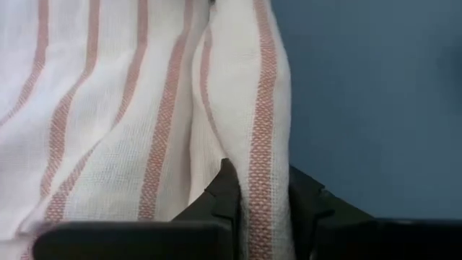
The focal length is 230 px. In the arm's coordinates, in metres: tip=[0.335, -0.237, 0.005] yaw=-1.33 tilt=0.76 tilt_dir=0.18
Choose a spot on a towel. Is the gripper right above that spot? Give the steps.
Towel: pixel (145, 81)
Where the gripper would land: (254, 173)
Gap right in the picture ≈ -0.062 m
Gap up in the picture ≈ 0.058 m
Picture right, in the arm's axes = (cos(yaw), sin(yaw)) = (cos(-1.33), sin(-1.33)) = (0.238, -0.971)
Picture up, in the arm's axes = (-sin(yaw), cos(yaw)) = (0.971, 0.238)
Move = gap right × picture right + gap up × picture up = -0.062 × (0.238, -0.971) + 0.058 × (0.971, 0.238) = (0.042, 0.074) m
Target = tip + move = (0.335, -0.237) + (0.042, 0.074) = (0.377, -0.163) m
Length of the move = √(0.042² + 0.074²) = 0.085 m
Lined up (within 0.02 m)? 0.085 ≥ 0.02, so no
